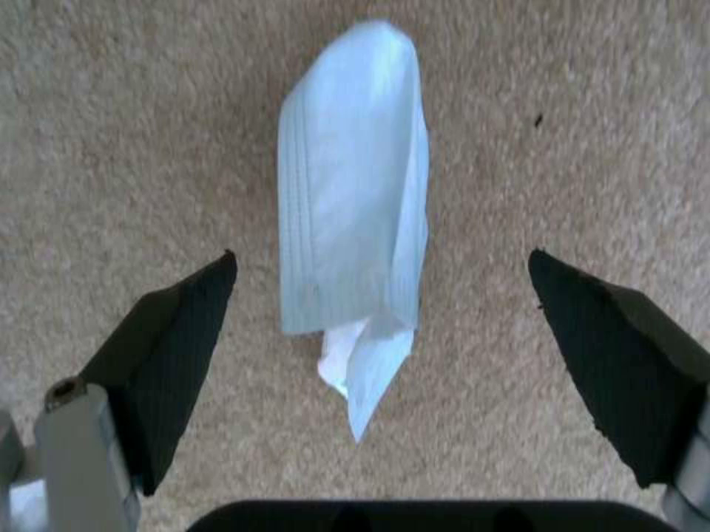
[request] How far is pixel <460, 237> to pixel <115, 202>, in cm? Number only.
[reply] 14.3
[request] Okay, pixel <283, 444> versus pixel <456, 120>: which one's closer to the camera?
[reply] pixel <456, 120>
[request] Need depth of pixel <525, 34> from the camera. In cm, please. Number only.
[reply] 14.4
